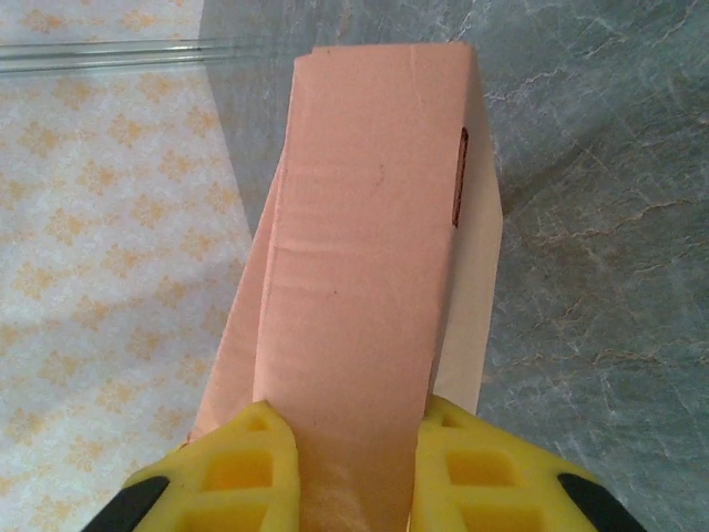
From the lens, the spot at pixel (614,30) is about 6.0 in away.
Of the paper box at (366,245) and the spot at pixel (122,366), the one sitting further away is the spot at pixel (122,366).
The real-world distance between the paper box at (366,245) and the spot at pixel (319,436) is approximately 1.4 in.
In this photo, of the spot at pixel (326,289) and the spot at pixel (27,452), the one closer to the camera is the spot at pixel (326,289).
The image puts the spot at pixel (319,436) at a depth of 3.0 in.
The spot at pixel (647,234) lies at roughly 6.4 in from the camera.
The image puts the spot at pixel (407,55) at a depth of 3.5 in.
